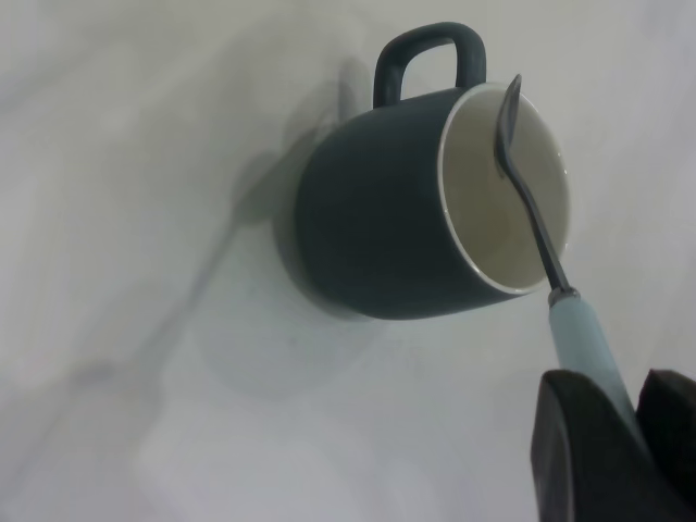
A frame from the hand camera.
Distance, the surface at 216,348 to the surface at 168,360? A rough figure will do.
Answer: 2 centimeters
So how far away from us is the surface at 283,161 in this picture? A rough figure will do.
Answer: 29 centimeters
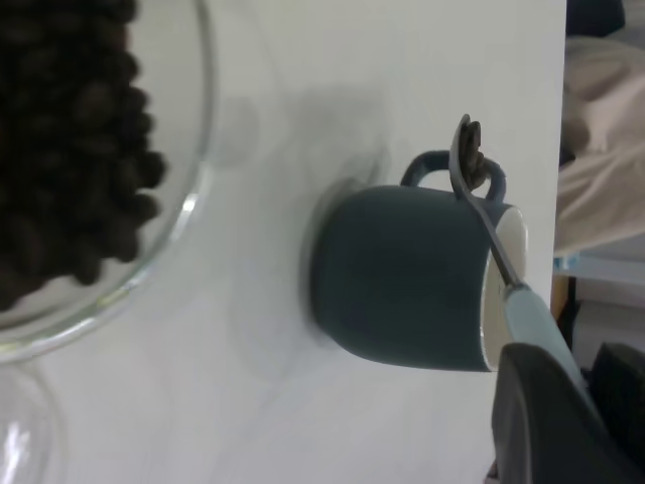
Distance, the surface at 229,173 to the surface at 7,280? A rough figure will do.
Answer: 16 centimeters
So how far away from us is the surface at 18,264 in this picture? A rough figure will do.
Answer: 10 centimeters
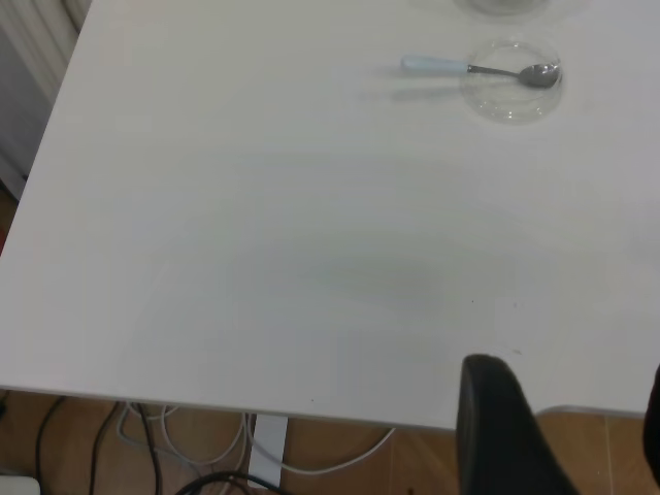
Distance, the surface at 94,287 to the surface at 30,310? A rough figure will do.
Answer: 5 centimeters
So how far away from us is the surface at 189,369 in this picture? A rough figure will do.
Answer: 47 centimeters
